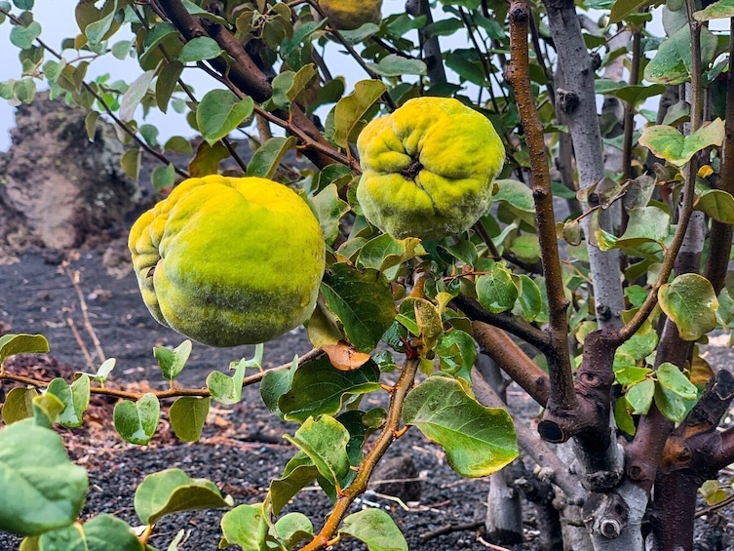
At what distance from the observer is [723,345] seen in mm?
3141

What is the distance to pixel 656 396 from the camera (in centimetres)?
82

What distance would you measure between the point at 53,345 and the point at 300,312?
3.21 m

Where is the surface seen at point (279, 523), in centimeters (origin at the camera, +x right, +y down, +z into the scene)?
(-7, 18, 53)

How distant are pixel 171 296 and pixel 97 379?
0.65ft

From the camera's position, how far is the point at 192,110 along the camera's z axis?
114 cm

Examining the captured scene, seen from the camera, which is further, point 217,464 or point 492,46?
point 217,464

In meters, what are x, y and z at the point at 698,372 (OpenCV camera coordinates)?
(0.50, 0.15, 1.08)

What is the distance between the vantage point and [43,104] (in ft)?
14.1

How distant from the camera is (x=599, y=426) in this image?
2.63 ft

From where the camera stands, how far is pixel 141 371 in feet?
10.3

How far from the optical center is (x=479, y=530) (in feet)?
4.76

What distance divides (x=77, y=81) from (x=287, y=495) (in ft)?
2.61

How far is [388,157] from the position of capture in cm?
56

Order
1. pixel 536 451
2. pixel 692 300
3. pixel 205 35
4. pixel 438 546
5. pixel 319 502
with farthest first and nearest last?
pixel 319 502 → pixel 438 546 → pixel 536 451 → pixel 205 35 → pixel 692 300

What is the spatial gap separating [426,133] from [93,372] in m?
2.61

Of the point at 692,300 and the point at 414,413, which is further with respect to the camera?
the point at 692,300

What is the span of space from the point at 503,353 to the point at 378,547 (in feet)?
1.56

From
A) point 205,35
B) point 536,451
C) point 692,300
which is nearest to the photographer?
point 692,300

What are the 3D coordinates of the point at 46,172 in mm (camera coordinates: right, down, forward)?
(-2006, -646, 4468)

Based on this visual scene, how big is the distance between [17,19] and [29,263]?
11.9 feet

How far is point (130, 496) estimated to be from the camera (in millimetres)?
1569

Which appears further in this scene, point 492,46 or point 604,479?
point 492,46
